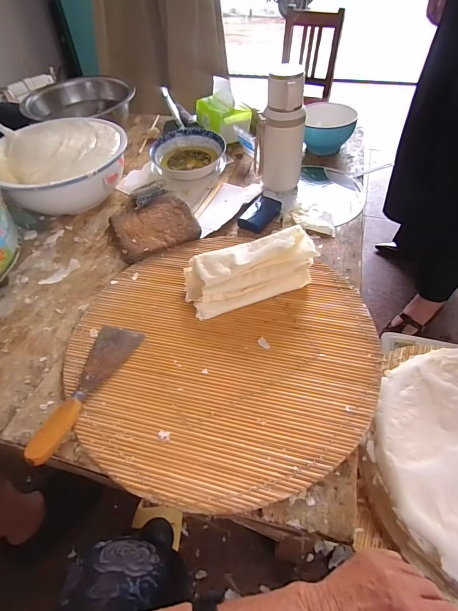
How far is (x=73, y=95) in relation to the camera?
96.1 cm

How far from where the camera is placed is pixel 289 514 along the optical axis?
378 millimetres

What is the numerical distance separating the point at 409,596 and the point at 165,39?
1.504 meters

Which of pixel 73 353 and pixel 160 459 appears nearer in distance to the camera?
pixel 160 459

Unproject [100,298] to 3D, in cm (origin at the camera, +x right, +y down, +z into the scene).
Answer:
(-21.0, -1.2, 57.6)

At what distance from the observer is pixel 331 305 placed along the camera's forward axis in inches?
21.08

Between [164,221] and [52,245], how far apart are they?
0.224 meters

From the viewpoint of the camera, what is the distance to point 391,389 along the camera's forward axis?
1.854 ft

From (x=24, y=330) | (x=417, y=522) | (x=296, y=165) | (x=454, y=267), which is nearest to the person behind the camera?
(x=417, y=522)

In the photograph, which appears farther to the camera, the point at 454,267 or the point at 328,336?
the point at 454,267

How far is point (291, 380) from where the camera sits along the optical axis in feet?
1.519

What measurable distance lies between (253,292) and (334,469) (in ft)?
0.839

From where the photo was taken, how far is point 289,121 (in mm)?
644

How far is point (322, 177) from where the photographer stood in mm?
781

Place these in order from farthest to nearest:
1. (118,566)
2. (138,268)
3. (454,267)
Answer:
(454,267) → (138,268) → (118,566)

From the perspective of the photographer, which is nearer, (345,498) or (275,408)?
(345,498)

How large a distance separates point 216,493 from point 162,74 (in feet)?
4.550

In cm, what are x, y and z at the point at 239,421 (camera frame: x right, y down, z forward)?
(1.2, 13.9, 43.6)

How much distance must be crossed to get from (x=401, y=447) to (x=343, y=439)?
0.533 feet

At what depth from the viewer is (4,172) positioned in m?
0.738

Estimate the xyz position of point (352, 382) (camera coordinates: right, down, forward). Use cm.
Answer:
(15.6, 9.6, 45.6)

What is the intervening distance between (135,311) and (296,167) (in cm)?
45.4

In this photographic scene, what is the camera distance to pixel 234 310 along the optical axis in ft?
1.776
